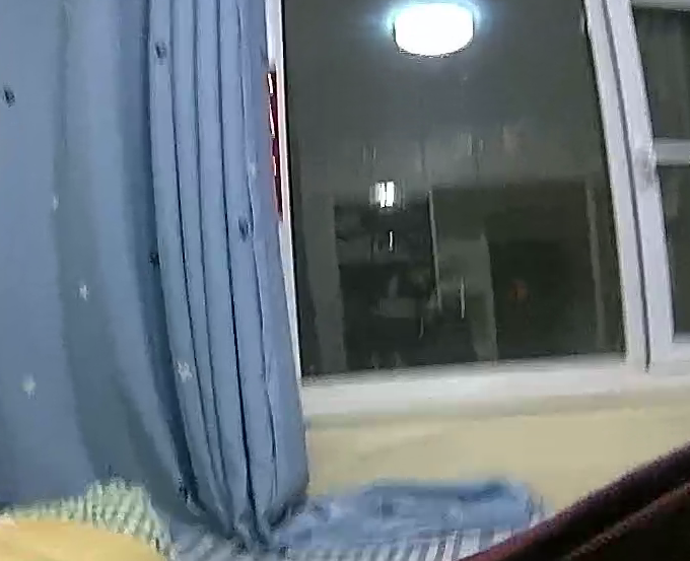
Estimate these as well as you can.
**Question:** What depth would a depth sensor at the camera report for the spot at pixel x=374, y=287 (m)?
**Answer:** 1.77 m.

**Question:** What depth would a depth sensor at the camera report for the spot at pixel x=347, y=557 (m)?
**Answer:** 1.30 m.

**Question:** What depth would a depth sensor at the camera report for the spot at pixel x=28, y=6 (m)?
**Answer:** 1.71 m.

